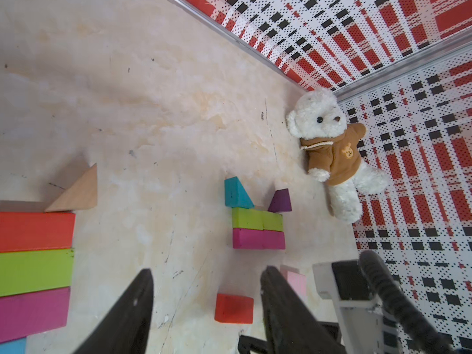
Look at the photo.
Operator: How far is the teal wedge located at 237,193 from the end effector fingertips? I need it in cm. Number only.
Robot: 25.2
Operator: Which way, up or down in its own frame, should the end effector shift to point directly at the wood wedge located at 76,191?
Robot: down
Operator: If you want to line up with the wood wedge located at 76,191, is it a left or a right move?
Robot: left
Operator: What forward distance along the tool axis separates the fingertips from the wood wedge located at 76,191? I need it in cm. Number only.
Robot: 10.7
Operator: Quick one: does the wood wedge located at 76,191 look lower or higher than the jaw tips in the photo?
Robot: higher
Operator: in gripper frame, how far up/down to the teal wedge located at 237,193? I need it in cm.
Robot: down 11.7
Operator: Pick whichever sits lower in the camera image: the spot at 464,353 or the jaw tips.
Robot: the spot at 464,353
